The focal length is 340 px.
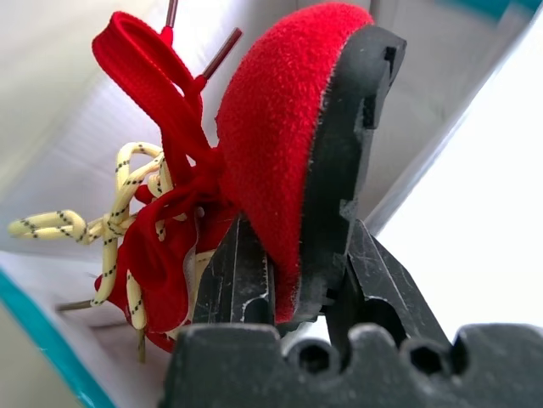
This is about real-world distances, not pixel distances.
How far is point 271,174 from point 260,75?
0.020 metres

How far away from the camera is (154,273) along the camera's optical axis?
0.378 ft

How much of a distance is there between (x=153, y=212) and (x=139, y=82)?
0.138 feet

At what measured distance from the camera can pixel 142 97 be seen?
0.292 ft

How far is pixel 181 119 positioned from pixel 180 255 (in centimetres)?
4.5

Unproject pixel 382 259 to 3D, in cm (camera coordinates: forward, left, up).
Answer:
(6.9, -2.4, -1.2)

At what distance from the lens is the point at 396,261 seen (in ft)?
0.226

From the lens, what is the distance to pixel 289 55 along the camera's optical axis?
6.0 centimetres

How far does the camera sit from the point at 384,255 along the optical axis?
0.231ft

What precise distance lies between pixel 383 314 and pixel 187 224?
7.4 centimetres

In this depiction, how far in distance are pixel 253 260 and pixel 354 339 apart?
2.3 centimetres

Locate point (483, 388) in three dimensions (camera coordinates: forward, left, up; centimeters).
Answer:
(4.5, -2.9, -2.5)

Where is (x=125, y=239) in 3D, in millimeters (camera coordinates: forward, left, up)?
(115, 49, -12)

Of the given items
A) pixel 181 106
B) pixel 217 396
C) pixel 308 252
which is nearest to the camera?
pixel 217 396

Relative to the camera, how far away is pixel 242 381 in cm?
4.5

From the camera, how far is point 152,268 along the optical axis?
11.5cm

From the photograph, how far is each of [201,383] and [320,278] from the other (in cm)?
3.1

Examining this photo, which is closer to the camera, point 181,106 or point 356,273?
point 356,273

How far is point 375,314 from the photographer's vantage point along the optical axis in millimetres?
62

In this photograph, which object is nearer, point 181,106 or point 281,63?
point 281,63

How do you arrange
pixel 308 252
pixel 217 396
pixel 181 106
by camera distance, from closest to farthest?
pixel 217 396 → pixel 308 252 → pixel 181 106

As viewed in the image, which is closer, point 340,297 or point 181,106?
point 340,297

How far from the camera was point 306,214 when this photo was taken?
0.197ft
